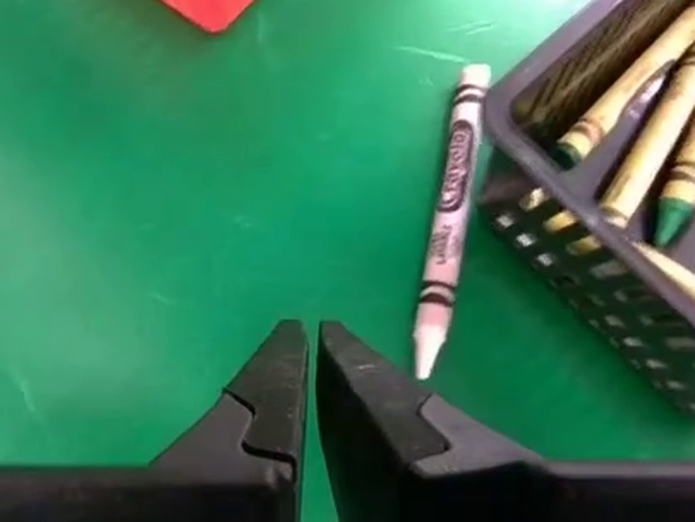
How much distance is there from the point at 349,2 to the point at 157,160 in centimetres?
8.1

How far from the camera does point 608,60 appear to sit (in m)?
0.153

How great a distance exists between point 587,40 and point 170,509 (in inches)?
5.00

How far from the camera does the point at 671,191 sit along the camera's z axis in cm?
16.5

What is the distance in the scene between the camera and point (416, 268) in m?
0.161

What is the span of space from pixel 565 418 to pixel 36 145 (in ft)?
0.548

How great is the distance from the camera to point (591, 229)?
11.5 cm

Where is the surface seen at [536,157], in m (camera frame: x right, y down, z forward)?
(0.036, -0.020, 0.115)

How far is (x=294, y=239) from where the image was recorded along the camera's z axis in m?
0.158

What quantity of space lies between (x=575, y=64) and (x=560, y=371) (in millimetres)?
78

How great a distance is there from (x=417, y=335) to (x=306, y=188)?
0.171 ft

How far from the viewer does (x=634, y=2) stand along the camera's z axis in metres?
0.131

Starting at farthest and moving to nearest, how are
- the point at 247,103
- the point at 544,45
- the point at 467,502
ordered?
the point at 247,103 > the point at 544,45 > the point at 467,502

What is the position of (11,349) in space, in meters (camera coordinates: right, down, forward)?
(-0.090, 0.024, 0.139)

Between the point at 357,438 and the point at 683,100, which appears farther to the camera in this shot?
the point at 683,100

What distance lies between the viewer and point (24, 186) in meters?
0.151

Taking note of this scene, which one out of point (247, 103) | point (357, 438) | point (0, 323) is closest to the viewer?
point (357, 438)

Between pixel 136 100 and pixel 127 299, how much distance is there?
0.203ft

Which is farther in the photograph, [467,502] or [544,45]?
[544,45]

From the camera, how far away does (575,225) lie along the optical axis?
119 mm

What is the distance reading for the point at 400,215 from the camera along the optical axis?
16.4 centimetres

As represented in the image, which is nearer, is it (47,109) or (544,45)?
(544,45)

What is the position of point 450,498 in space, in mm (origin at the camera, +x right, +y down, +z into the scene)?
(9, 22, 53)
